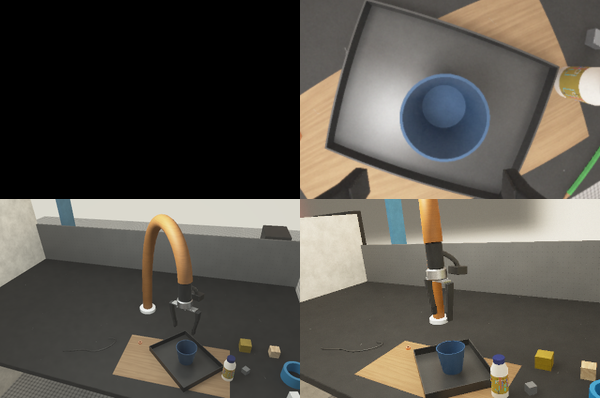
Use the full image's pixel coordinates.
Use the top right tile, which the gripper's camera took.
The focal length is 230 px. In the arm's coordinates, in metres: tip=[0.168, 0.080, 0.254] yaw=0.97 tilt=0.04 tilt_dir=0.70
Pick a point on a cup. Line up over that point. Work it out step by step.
Cup: pixel (445, 117)
Going straight down, the gripper lands at: (437, 117)
Gap right in the image ~ 0.009 m
Gap up in the image ~ 0.000 m
Image right, in the arm's axes = (cos(yaw), sin(yaw)) = (cos(0.97), sin(0.97)) = (0.565, 0.825)
Image up, in the arm's axes = (-sin(yaw), cos(yaw)) = (-0.825, 0.565)
Move = gap right * image right + gap up * image up = 0.009 * (0.565, 0.825) + 0.000 * (-0.825, 0.565) = (0.005, 0.007) m
Goal = tip + move = (0.168, 0.080) + (0.005, 0.007) = (0.173, 0.087) m
Distance to move = sqrt(0.005**2 + 0.007**2) = 0.009 m
Lined up to begin with (within 0.02 m)? 0.009 < 0.02, so yes
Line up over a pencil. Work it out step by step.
Pencil: pixel (588, 166)
Going straight down, the gripper lands at: (437, 117)
Gap right in the image ~ 0.241 m
Gap up in the image ~ -0.090 m
Image right, in the arm's axes = (cos(yaw), sin(yaw)) = (cos(0.97), sin(0.97)) = (0.565, 0.825)
Image up, in the arm's axes = (-sin(yaw), cos(yaw)) = (-0.825, 0.565)
Move = gap right * image right + gap up * image up = 0.241 * (0.565, 0.825) + (-0.090) * (-0.825, 0.565) = (0.210, 0.148) m
Goal = tip + move = (0.168, 0.080) + (0.210, 0.148) = (0.378, 0.228) m
Distance to move = sqrt(0.210**2 + 0.148**2) = 0.257 m
Lined up to begin with (within 0.02 m)? 0.257 >= 0.02, so no
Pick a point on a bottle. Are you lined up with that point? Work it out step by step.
Bottle: pixel (590, 85)
Going straight down, the gripper lands at: (437, 117)
Gap right in the image ~ 0.167 m
Gap up in the image ~ 0.048 m
Image right, in the arm's axes = (cos(yaw), sin(yaw)) = (cos(0.97), sin(0.97)) = (0.565, 0.825)
Image up, in the arm's axes = (-sin(yaw), cos(yaw)) = (-0.825, 0.565)
Move = gap right * image right + gap up * image up = 0.167 * (0.565, 0.825) + 0.048 * (-0.825, 0.565) = (0.055, 0.165) m
Goal = tip + move = (0.168, 0.080) + (0.055, 0.165) = (0.223, 0.245) m
Distance to move = sqrt(0.055**2 + 0.165**2) = 0.174 m
Lined up (within 0.02 m)? 0.174 >= 0.02, so no
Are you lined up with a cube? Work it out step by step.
Cube: pixel (596, 39)
Going straight down, the gripper lands at: (437, 117)
Gap right in the image ~ 0.223 m
Gap up in the image ~ 0.109 m
Image right, in the arm's axes = (cos(yaw), sin(yaw)) = (cos(0.97), sin(0.97)) = (0.565, 0.825)
Image up, in the arm's axes = (-sin(yaw), cos(yaw)) = (-0.825, 0.565)
Move = gap right * image right + gap up * image up = 0.223 * (0.565, 0.825) + 0.109 * (-0.825, 0.565) = (0.036, 0.246) m
Goal = tip + move = (0.168, 0.080) + (0.036, 0.246) = (0.204, 0.326) m
Distance to move = sqrt(0.036**2 + 0.246**2) = 0.249 m
Lined up (within 0.02 m)? 0.249 >= 0.02, so no
